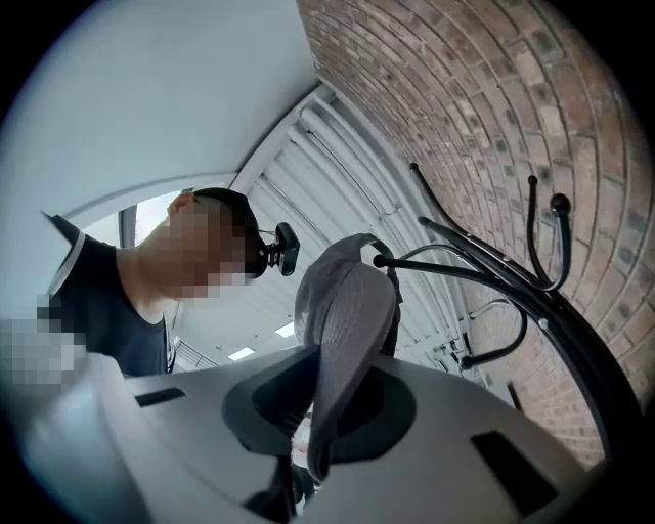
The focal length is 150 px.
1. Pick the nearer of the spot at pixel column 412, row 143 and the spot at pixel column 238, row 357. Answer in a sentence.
I'd say the spot at pixel column 412, row 143.
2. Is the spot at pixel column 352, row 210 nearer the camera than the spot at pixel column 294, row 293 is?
Yes
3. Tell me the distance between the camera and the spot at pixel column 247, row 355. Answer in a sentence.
The camera is 2.80 metres from the spot at pixel column 247, row 355.
